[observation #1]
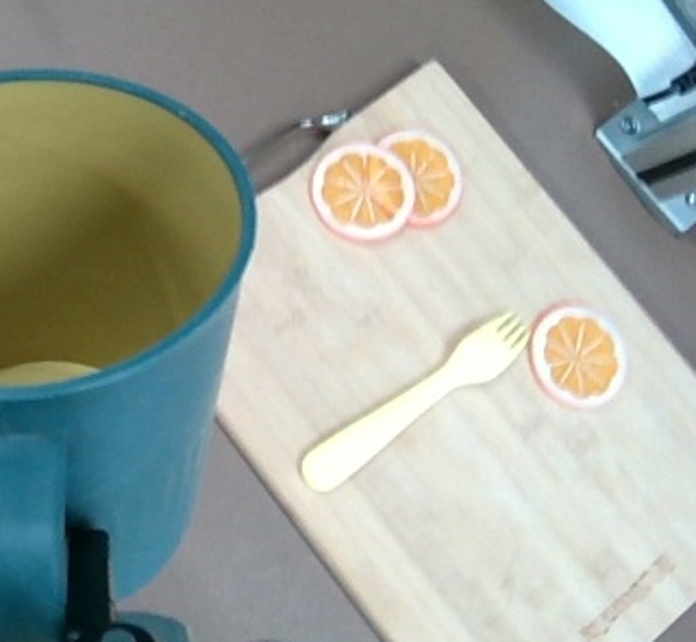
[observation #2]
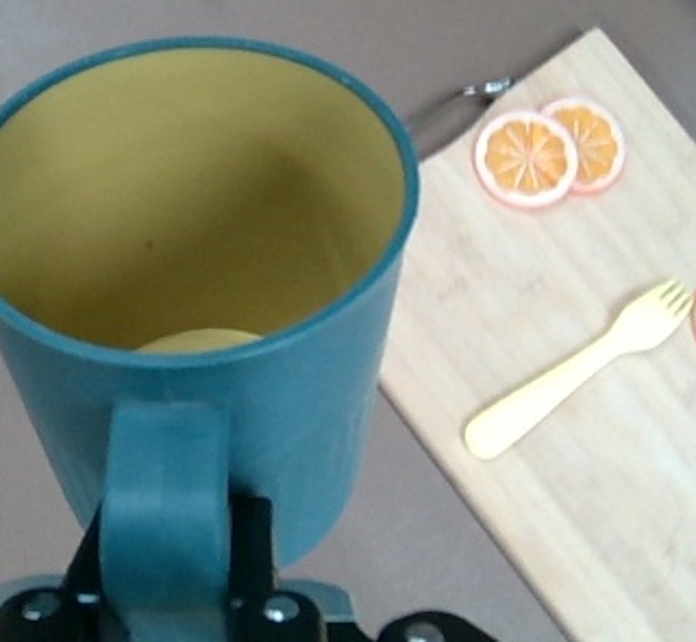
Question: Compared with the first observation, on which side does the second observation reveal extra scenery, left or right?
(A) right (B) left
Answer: B

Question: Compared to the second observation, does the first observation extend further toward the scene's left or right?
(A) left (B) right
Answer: B

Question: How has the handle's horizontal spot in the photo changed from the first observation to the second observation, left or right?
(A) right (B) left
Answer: A

